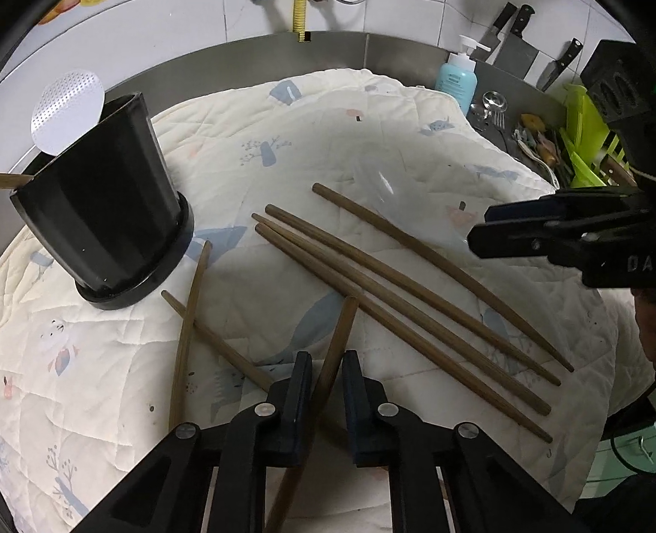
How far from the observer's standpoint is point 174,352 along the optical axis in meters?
0.12

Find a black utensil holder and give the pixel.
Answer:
[101, 198]

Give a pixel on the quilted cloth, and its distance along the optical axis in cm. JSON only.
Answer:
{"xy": [371, 134], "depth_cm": 27.2}

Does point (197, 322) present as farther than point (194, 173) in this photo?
No

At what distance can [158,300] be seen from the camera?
0.14 meters

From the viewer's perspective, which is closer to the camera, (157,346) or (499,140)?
(157,346)

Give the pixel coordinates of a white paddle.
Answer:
(67, 108)

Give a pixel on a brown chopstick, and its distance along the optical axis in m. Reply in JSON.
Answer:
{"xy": [328, 378], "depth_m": 0.117}

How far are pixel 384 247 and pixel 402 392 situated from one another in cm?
9.3

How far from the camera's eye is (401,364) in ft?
0.41

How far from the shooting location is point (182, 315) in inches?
5.40

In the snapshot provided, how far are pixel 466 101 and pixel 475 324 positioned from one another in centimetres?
41.3

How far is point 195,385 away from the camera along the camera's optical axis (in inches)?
4.50

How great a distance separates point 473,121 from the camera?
1.240 feet

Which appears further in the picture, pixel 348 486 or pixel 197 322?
pixel 197 322

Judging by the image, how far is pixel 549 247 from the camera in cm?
9.2

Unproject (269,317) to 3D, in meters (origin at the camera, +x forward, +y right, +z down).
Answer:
(0.141, -0.032, 0.028)

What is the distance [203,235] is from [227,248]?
2.5 centimetres

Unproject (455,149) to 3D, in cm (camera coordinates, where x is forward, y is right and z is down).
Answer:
(26.8, 15.1, -14.4)

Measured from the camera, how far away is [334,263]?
16.0 centimetres

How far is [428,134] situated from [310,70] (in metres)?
0.23
